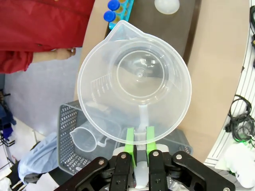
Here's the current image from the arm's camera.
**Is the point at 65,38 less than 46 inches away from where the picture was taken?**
yes

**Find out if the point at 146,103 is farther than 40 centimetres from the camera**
no

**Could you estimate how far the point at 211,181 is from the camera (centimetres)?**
around 6.9 centimetres

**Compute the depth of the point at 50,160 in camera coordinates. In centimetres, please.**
around 122.7 centimetres

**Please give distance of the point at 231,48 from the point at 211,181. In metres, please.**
around 0.509 metres

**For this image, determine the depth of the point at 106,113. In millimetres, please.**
around 145 millimetres

